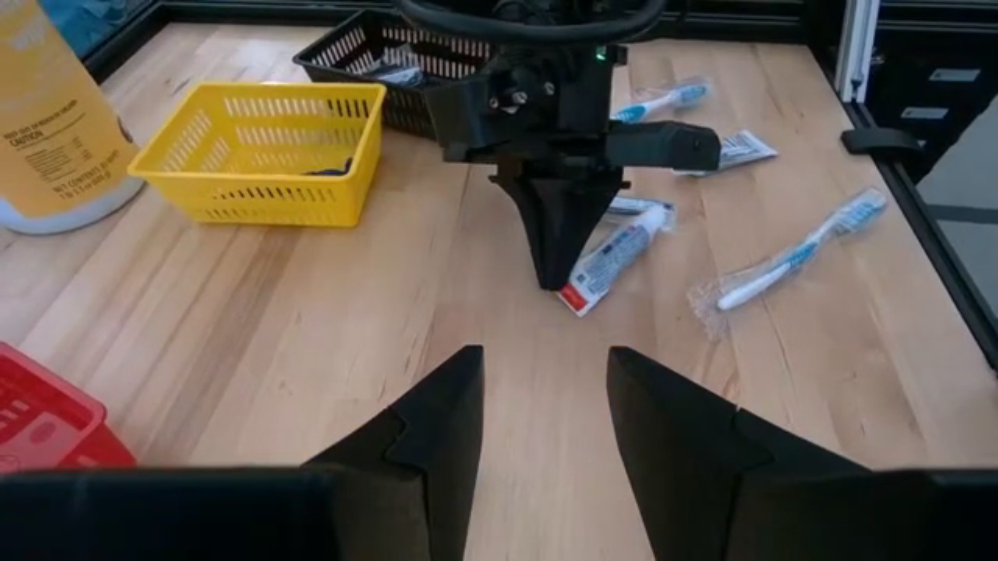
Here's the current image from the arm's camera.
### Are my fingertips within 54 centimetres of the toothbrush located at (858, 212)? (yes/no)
Yes

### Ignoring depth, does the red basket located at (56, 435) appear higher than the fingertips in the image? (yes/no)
No

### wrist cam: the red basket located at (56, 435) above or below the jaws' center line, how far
Down: 11.3 centimetres

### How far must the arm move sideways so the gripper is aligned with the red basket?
Left: 25.2 centimetres

